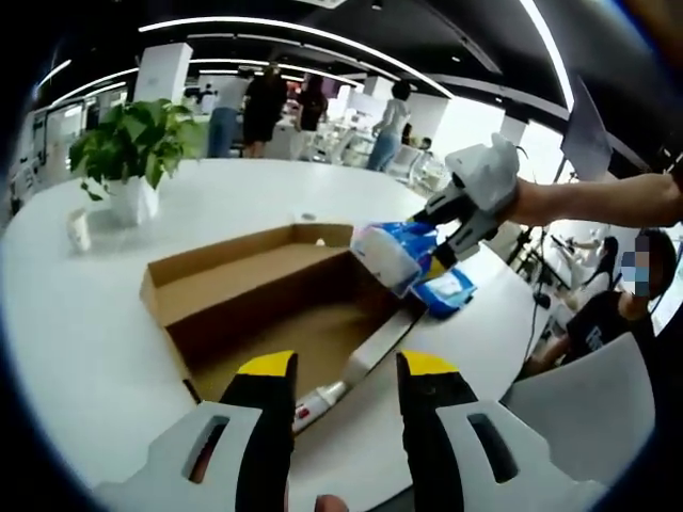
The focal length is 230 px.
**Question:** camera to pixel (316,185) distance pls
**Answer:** Estimated at 82.6 centimetres.

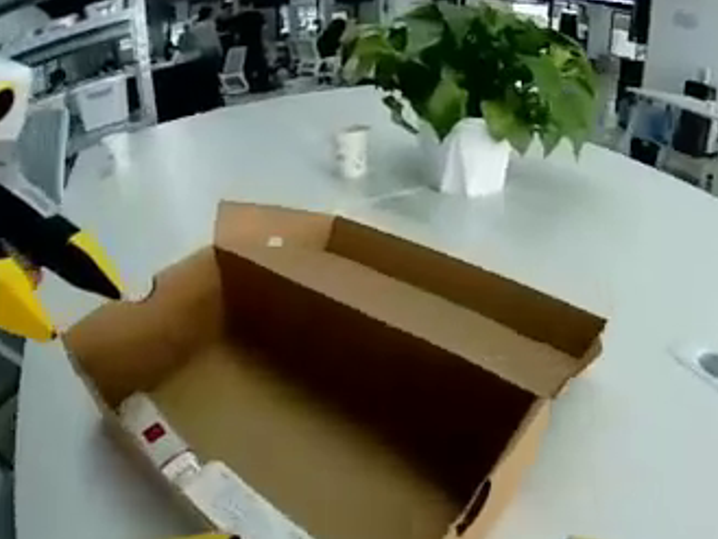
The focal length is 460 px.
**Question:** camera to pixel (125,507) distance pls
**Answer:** Estimated at 25.6 centimetres.

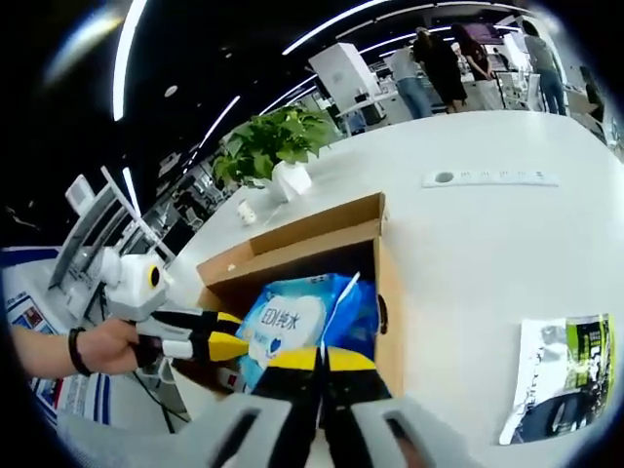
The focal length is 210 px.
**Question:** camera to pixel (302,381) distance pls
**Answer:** Estimated at 7.3 centimetres.

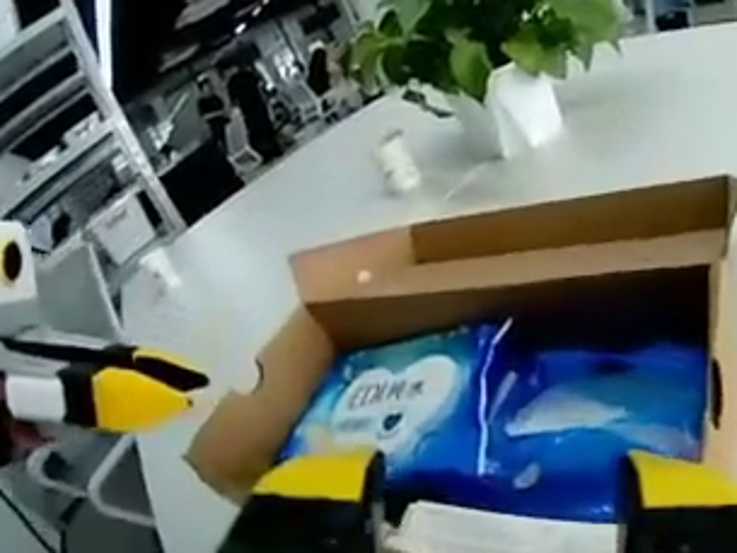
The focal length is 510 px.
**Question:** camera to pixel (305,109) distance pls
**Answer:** Estimated at 571.7 centimetres.

